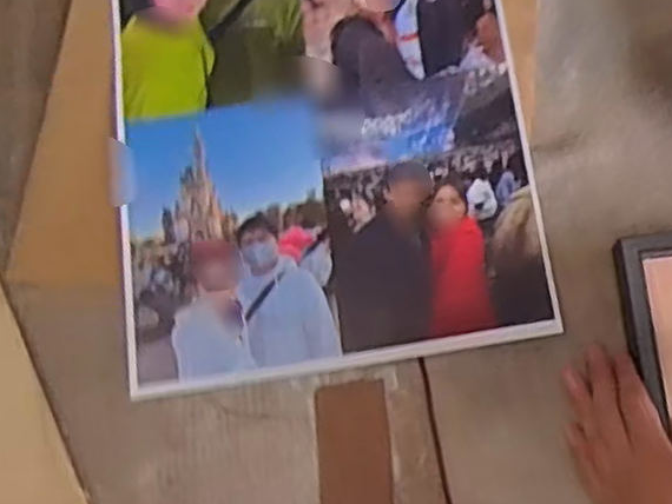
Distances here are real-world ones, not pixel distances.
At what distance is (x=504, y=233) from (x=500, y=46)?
0.482 feet

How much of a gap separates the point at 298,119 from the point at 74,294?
201 millimetres

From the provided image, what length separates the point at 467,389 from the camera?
0.56 m

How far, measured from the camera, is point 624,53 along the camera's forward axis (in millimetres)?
596

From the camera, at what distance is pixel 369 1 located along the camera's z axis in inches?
25.35

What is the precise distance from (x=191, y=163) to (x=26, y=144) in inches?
4.94

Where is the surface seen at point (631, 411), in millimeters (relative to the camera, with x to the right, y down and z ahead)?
(187, 101, 506)

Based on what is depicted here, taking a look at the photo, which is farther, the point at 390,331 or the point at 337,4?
the point at 337,4

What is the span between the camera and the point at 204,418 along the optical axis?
1.894ft

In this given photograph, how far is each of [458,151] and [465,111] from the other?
32 millimetres

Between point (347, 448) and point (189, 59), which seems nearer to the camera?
point (347, 448)

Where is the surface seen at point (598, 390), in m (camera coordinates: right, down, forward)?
(0.174, 0.092, 0.533)

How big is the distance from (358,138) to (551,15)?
0.17 metres

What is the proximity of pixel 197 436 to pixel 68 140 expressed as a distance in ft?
0.80

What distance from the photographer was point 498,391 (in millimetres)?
554

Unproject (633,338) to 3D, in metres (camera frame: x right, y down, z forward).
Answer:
(0.196, 0.057, 0.527)

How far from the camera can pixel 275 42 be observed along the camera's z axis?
646 millimetres

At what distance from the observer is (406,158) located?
602 mm

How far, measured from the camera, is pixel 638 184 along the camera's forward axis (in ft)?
1.86

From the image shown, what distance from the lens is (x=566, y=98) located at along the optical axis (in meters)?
0.59
